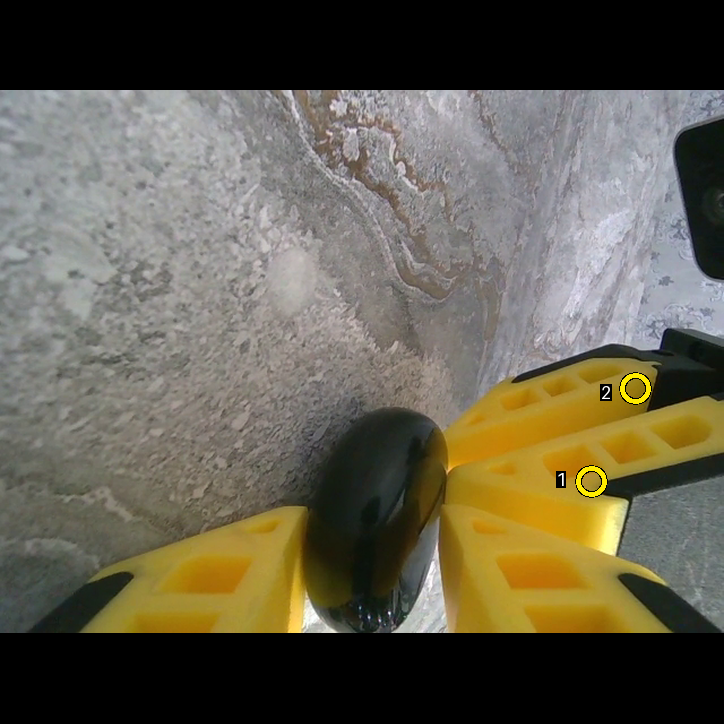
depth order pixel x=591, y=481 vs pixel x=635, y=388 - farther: pixel x=635, y=388
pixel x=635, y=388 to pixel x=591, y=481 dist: 0.044 m
